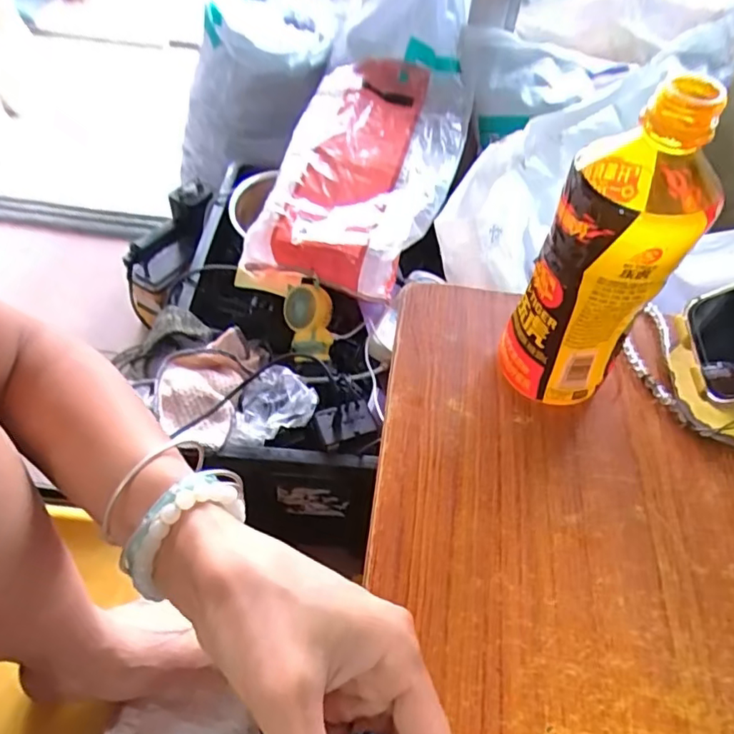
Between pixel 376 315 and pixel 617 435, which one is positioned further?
pixel 376 315

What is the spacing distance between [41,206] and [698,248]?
1422mm

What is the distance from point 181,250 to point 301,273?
1.587 feet

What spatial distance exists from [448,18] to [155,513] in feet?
3.21

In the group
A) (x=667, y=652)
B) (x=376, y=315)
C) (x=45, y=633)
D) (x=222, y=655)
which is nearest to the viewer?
(x=222, y=655)

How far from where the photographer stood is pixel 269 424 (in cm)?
67.8

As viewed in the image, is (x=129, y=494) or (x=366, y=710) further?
(x=129, y=494)

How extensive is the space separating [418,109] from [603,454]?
743 mm

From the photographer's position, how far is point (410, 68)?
932 millimetres

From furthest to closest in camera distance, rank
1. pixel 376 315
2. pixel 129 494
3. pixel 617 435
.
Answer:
pixel 376 315
pixel 617 435
pixel 129 494

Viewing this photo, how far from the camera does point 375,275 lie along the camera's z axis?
757mm

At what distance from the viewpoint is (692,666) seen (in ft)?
0.92

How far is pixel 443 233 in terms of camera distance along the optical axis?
0.48 m

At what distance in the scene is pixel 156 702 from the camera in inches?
17.23

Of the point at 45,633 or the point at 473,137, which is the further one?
the point at 473,137

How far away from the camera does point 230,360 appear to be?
0.73 metres

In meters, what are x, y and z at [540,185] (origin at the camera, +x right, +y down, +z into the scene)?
(0.207, -0.217, 0.672)

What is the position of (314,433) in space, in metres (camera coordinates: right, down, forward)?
(-0.063, 0.079, 0.673)

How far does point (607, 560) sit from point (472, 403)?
0.12 m

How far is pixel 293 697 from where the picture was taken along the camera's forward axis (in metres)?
0.18

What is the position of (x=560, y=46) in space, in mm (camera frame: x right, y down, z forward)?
(343, -569, 1001)

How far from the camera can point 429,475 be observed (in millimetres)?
334

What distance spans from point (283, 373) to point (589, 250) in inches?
19.37
